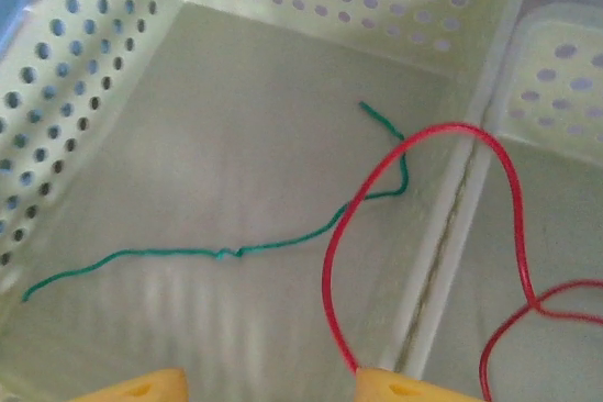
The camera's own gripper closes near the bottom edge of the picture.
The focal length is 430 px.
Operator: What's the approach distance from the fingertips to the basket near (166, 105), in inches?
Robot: 8.4 in
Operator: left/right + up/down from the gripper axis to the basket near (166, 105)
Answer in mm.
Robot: Left: 65 mm; up: 22 mm
